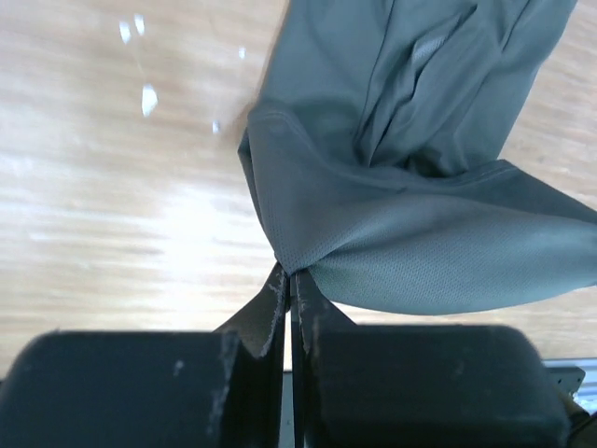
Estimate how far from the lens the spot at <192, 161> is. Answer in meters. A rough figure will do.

0.26m

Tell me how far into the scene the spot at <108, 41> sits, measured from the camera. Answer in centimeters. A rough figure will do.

23cm

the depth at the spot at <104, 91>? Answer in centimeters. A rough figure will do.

23cm

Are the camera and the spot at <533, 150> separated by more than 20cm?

yes

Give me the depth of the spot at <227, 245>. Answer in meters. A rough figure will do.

0.29m

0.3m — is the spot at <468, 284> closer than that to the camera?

yes

